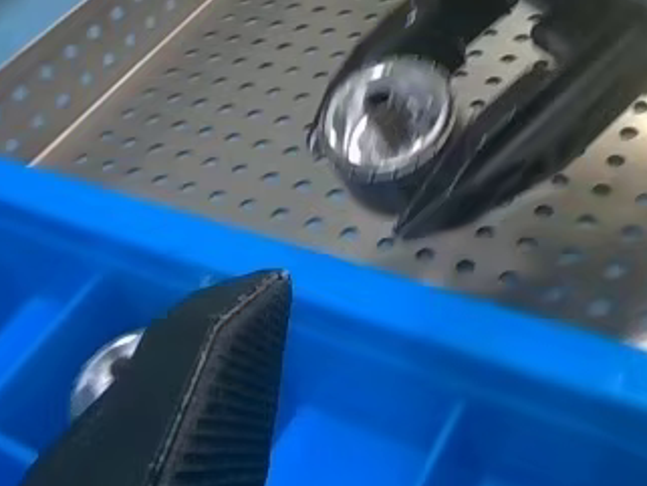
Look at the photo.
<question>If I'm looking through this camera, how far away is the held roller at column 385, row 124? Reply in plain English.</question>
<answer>Measured from the camera, the held roller at column 385, row 124 is 0.198 m away.</answer>
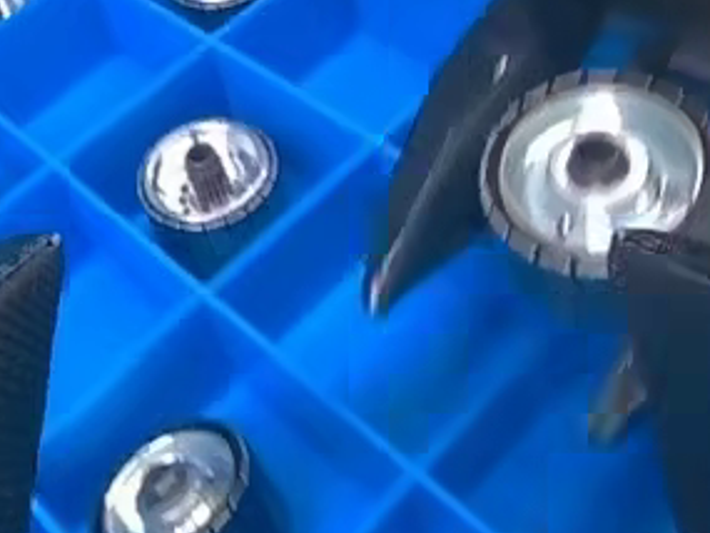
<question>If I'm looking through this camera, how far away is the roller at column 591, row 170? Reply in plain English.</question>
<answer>Measured from the camera, the roller at column 591, row 170 is 0.157 m away.</answer>
